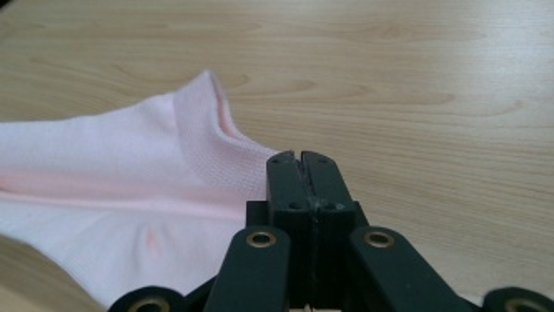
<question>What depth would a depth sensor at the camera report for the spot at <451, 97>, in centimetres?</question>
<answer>20.9 cm</answer>
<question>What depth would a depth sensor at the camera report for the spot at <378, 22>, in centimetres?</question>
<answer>26.8 cm</answer>
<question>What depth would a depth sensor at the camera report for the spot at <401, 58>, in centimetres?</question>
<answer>23.9 cm</answer>
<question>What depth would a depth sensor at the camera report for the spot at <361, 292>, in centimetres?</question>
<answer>6.7 cm</answer>
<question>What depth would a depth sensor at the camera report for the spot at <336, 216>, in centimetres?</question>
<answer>7.9 cm</answer>
